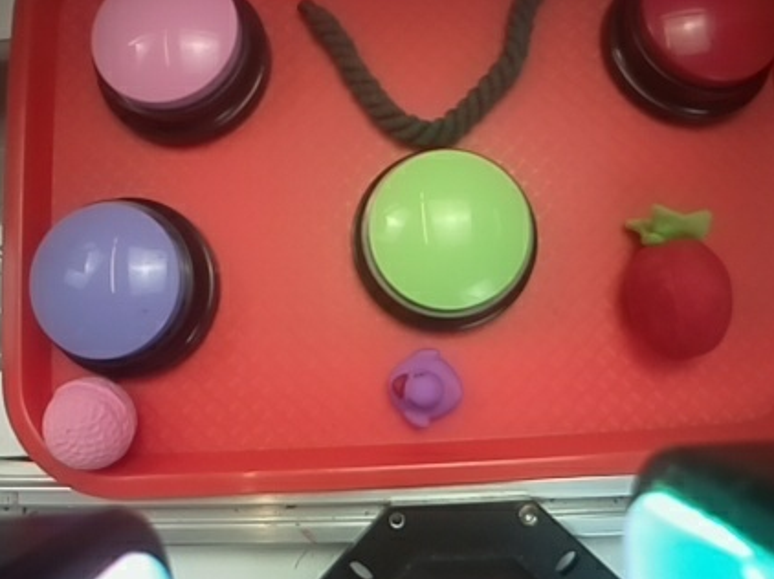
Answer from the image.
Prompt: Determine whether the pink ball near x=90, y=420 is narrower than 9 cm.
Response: Yep

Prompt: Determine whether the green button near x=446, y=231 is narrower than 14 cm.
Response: Yep

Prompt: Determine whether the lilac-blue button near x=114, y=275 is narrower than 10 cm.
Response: Yep

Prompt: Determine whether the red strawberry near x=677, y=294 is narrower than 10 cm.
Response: Yep

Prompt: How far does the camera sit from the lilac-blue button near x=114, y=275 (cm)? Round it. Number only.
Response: 26

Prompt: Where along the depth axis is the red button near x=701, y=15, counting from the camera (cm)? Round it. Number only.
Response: 28

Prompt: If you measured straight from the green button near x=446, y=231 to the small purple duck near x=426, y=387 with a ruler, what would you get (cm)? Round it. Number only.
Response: 7

